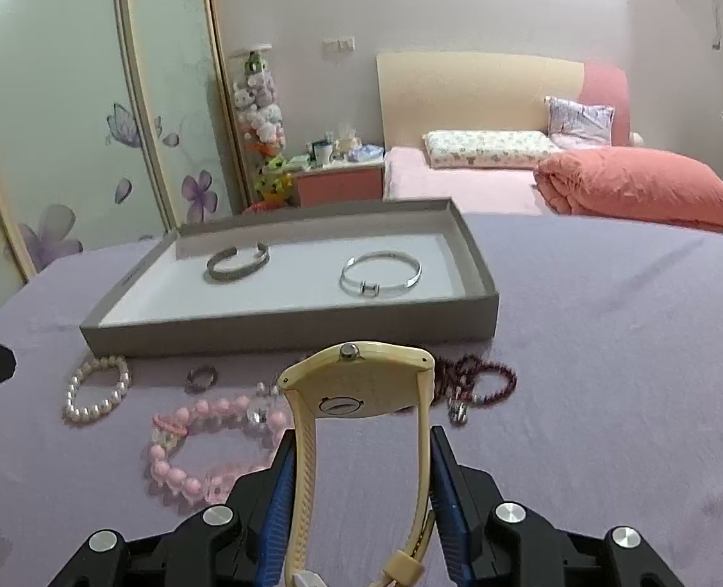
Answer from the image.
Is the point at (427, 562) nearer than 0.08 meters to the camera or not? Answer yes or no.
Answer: No
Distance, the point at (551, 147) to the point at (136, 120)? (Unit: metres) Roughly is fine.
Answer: About 1.8 meters
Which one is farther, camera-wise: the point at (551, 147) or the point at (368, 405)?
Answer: The point at (551, 147)
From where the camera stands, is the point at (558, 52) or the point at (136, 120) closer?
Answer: The point at (136, 120)
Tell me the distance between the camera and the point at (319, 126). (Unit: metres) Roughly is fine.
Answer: About 2.1 meters
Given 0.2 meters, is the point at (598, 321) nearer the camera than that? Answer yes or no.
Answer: No
